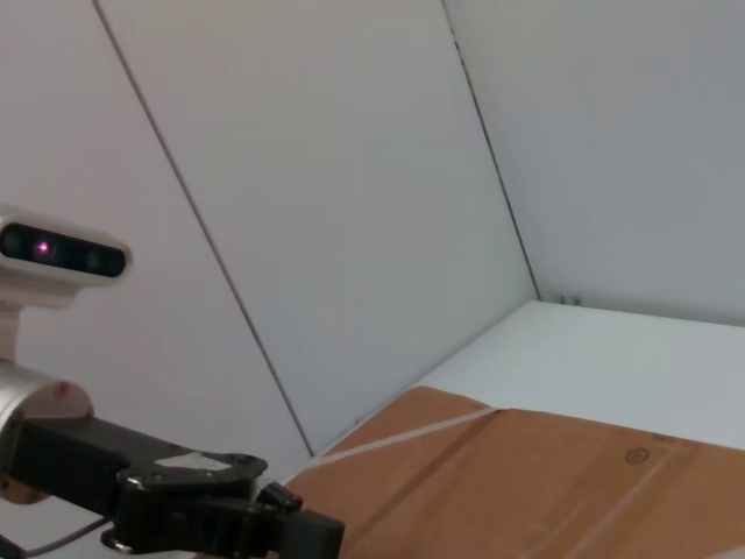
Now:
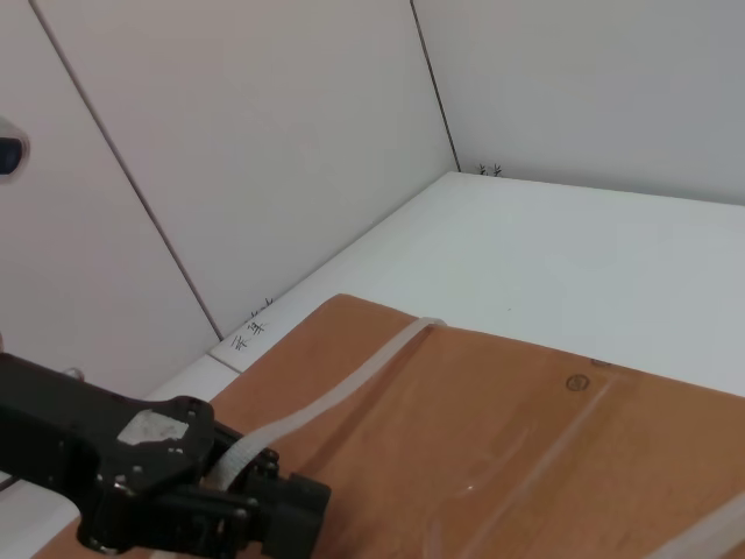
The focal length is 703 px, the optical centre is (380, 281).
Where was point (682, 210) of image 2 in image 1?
out of view
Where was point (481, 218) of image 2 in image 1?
[561, 345]
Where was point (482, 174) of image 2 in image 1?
[562, 303]
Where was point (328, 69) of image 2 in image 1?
[418, 208]
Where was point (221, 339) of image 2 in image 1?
[312, 454]
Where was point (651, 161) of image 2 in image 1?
[727, 294]
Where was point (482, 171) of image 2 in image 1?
[562, 301]
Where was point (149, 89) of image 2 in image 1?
[264, 228]
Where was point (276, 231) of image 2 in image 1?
[366, 352]
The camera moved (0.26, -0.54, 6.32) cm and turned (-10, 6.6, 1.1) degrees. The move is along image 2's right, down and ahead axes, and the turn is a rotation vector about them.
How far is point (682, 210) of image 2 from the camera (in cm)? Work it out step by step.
Same point in image 1: out of view, so can't triangulate
Depth by eye ≈ 73.6 cm
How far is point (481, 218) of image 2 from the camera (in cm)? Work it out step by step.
Same point in image 1: (561, 345)
Lens distortion: small
Corrected for the turn = (561, 345) rotated by (10, -6.6, -1.1) degrees = (477, 219)
Shift in x = 477 - 481 = -4 px, too small to triangulate
Depth by eye ≈ 87.8 cm
